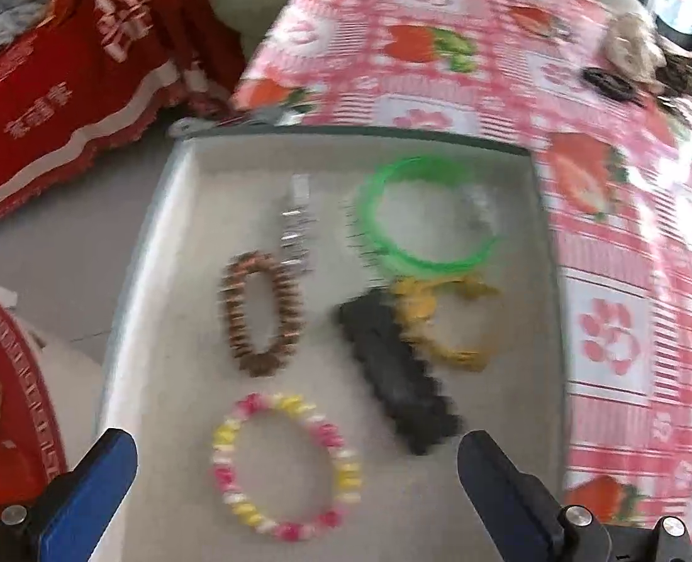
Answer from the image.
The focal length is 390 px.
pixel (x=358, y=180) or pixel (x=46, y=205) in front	pixel (x=358, y=180)
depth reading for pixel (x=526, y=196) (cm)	21
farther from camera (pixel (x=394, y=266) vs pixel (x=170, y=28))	pixel (x=170, y=28)
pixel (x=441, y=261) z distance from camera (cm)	20
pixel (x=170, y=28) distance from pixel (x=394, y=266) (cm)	81
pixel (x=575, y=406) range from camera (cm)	17
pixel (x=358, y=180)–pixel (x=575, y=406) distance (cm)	18
